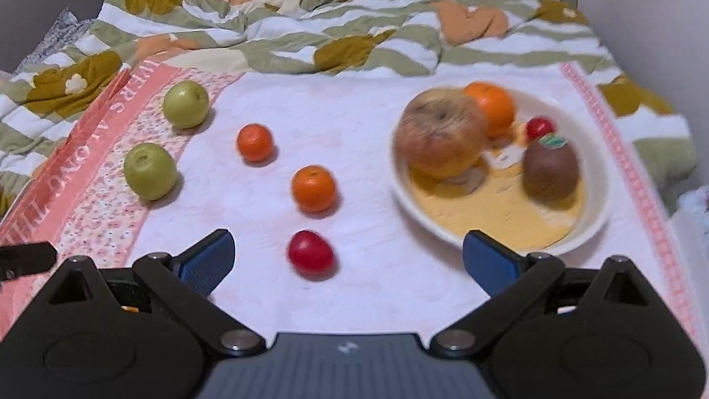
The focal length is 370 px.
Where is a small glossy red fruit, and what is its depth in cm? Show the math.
Pixel: (310, 249)
Edges: (296, 272), (327, 241)
Size in the image = √((327 - 296)² + (272 - 241)²) = 44 px
Physical size ≈ 3.2 cm
Distance = focal length · physical size / size in the image = 370 · 3.2 / 44 = 26.9 cm
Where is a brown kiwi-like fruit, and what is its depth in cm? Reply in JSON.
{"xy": [551, 166], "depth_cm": 25.7}
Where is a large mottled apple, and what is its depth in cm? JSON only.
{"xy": [440, 134], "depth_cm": 26.4}
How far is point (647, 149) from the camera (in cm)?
44.9
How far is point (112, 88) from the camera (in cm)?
45.7
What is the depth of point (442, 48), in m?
0.85
